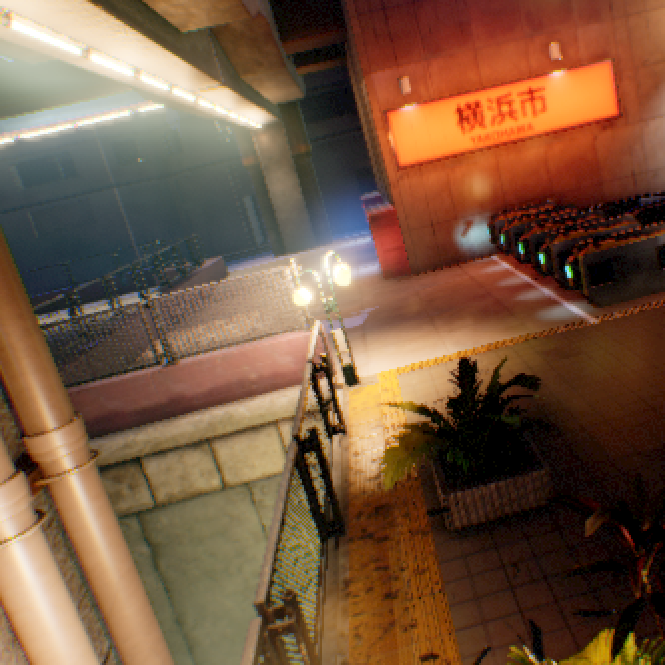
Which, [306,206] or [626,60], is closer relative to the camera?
[626,60]

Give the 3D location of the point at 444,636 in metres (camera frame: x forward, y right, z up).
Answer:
(4.87, 0.88, -2.31)

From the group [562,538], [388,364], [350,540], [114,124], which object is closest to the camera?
[562,538]

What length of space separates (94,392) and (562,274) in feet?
30.0

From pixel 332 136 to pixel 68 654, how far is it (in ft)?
136

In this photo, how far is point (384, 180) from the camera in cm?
2152

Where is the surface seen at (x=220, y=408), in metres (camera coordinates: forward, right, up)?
(11.63, -1.84, -1.30)

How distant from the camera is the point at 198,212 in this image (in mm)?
44769

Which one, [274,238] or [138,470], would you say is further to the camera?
[274,238]

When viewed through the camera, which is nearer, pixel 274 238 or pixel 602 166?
pixel 602 166

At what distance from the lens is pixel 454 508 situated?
592 centimetres

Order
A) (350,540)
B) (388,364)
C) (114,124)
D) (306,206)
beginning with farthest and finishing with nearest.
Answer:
1. (114,124)
2. (306,206)
3. (388,364)
4. (350,540)

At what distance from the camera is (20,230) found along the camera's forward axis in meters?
44.0

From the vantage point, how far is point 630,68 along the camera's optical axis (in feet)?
56.8

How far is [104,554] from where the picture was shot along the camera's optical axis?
3131mm

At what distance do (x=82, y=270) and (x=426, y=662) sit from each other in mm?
43564

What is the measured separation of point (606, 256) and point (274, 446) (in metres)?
6.89

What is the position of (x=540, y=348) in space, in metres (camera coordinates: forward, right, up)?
(10.11, 3.44, -0.26)

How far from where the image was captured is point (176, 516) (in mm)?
12150

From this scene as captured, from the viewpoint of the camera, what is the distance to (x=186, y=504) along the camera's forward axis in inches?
476

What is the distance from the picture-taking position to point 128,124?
143ft

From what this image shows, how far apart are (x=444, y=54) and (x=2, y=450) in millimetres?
17619

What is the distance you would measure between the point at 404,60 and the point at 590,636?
53.8 feet
